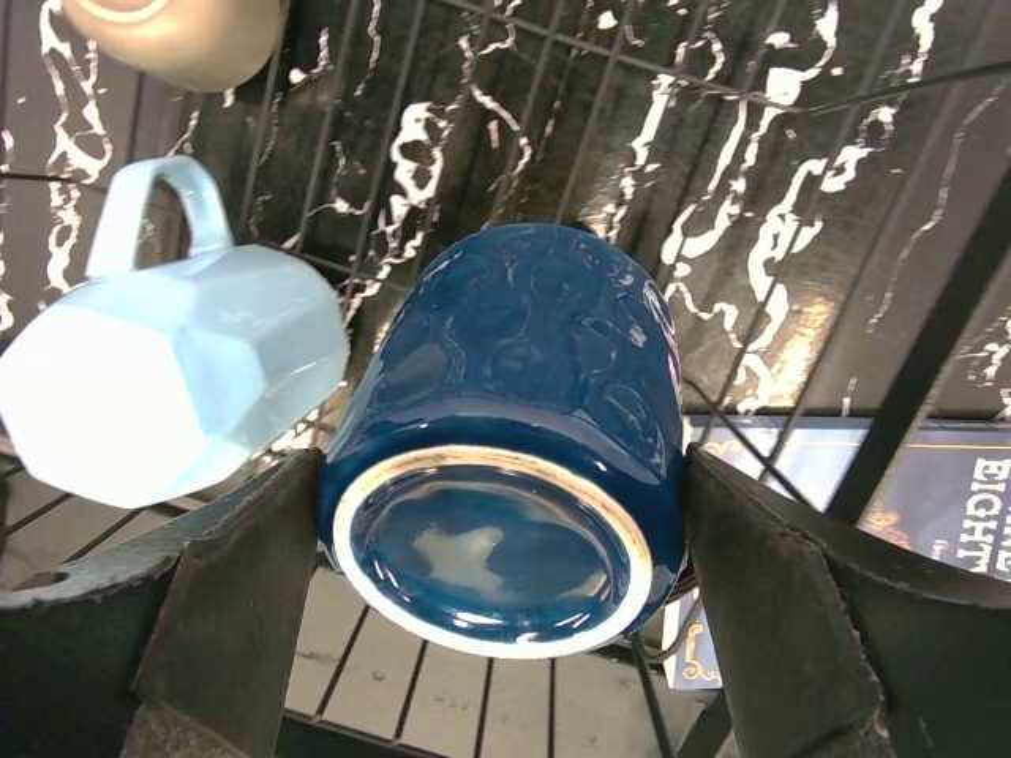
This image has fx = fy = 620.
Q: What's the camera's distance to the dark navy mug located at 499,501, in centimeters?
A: 12.3 cm.
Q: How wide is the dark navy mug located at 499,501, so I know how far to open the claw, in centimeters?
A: 7.5 cm.
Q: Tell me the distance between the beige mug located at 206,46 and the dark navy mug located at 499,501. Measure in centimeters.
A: 19.6 cm.
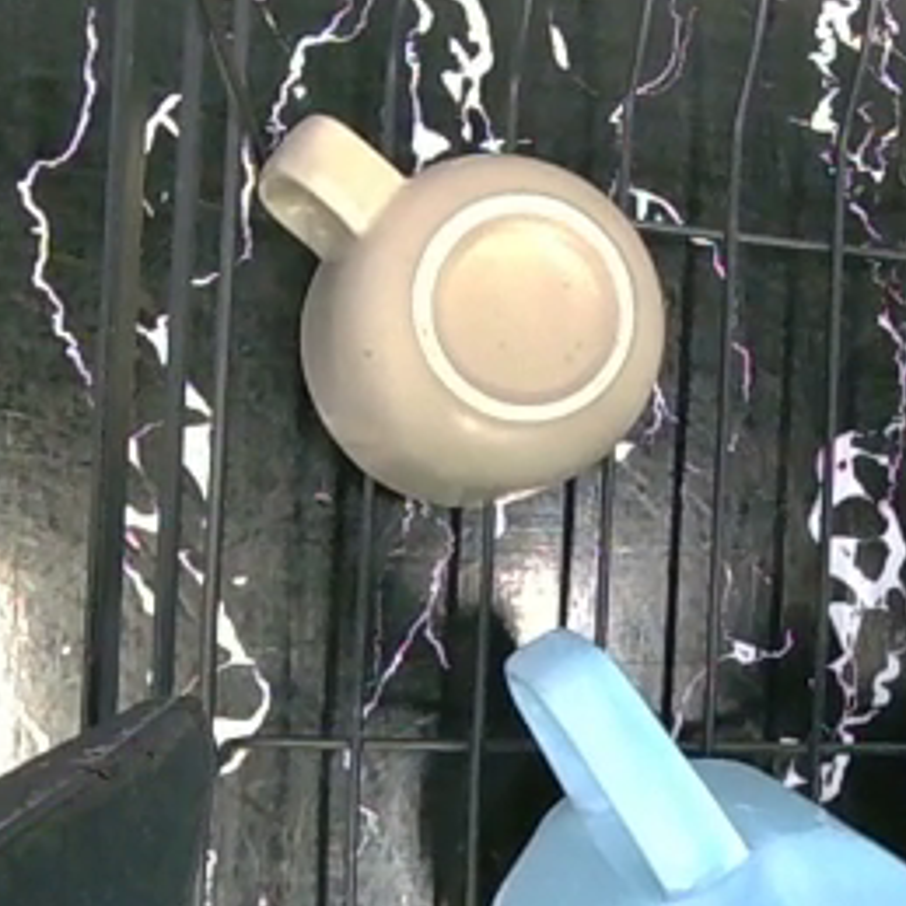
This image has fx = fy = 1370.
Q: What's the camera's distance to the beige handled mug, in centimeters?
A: 23.6 cm.
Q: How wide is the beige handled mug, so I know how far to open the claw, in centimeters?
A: 6.7 cm.
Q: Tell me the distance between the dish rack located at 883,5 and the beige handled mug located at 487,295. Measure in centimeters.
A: 16.4 cm.
